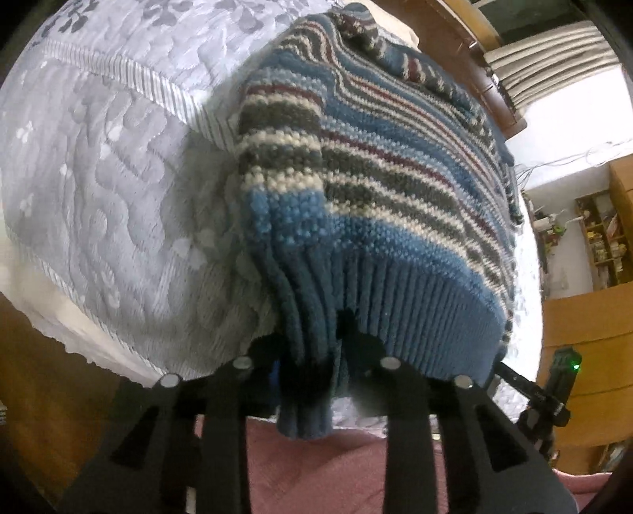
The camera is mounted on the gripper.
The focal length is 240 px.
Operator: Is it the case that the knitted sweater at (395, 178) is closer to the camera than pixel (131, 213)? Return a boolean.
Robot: False
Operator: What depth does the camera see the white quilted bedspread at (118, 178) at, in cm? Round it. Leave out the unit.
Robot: 8
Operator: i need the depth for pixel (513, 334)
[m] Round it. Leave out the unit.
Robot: 0.32
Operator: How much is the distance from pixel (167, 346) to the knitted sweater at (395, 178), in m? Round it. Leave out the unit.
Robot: 0.16
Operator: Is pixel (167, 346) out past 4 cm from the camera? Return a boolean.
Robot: True
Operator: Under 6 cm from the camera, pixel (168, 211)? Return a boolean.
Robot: False
